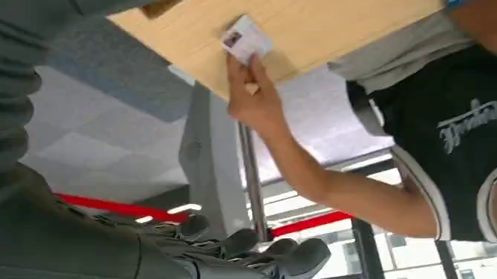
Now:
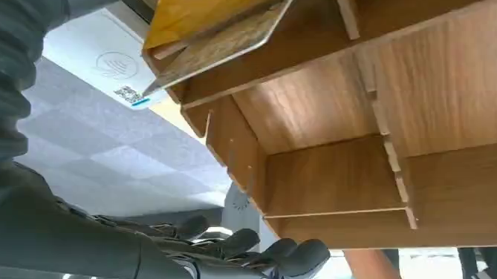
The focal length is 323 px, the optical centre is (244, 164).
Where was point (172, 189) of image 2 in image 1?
[133, 174]
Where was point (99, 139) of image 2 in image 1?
[42, 130]
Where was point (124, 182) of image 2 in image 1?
[82, 177]
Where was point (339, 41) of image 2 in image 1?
out of view
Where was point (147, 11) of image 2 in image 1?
out of view
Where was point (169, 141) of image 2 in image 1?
[116, 119]
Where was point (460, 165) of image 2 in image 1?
out of view
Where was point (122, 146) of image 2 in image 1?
[69, 134]
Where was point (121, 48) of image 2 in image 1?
out of view
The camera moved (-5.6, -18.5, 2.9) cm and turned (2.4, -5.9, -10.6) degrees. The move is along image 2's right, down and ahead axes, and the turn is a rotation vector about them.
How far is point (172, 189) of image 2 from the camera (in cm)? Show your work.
Match in image 1: (133, 174)
Lens distortion: small
With the camera's turn undone = (133, 174) rotated by (-2.4, 5.9, 10.6) degrees = (168, 170)
Disparity in y = 170 - 189 = -19 px
Pixels from centre = 170 - 164 = 6 px
Depth = (focal length · move down - pixels from centre · move ahead) / disparity = (323 · (-18.5) - 6 · 2.9) / (-19) = (-5975.5 - 17.4) / (-19) = -5992.9 / (-19) = 315.4 cm
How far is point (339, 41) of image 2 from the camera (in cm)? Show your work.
Match in image 1: out of view, so can't triangulate
Estimated depth ≈ 13.7 cm
